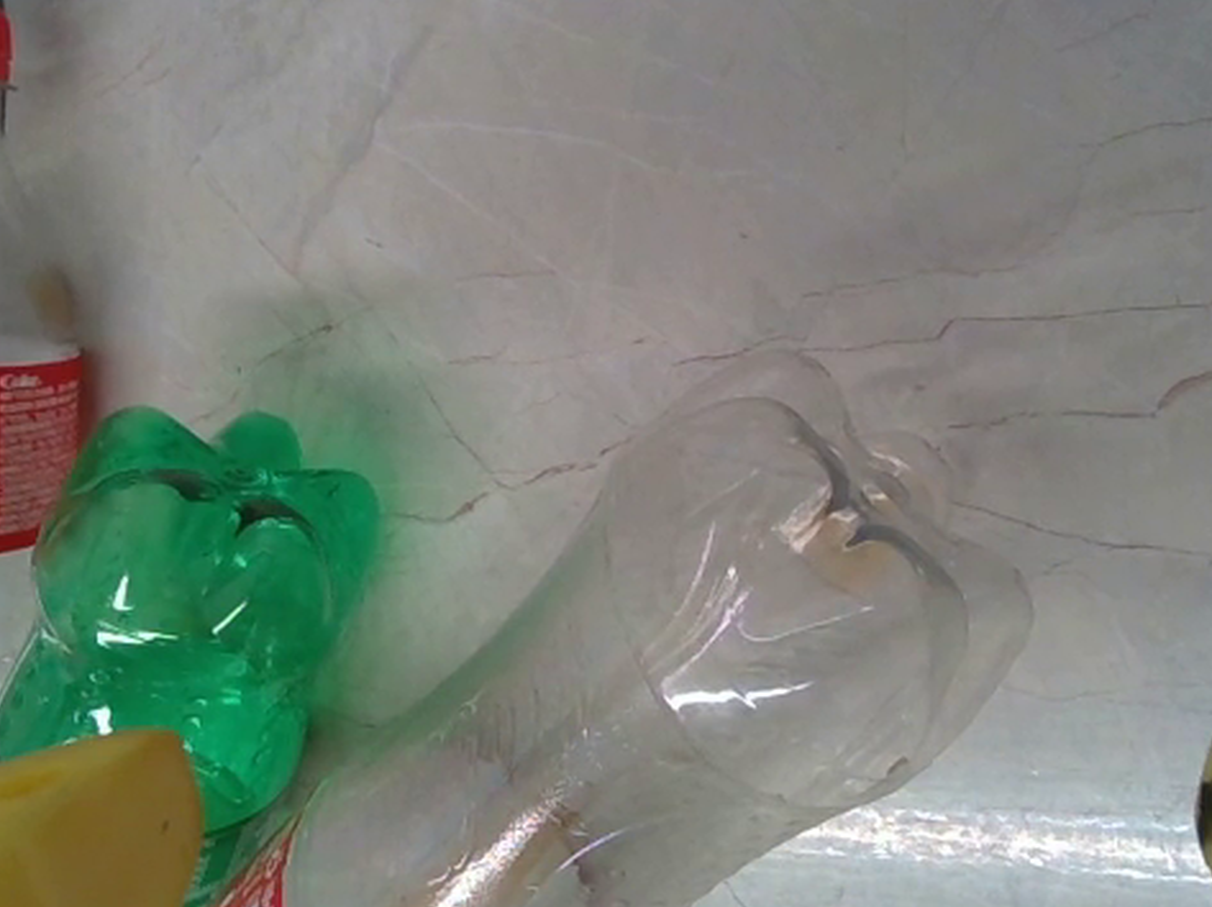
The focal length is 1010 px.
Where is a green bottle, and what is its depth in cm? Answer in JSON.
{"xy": [198, 570], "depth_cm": 18.2}
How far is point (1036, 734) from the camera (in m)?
0.164
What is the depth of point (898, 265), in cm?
16.9
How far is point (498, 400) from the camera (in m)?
0.207
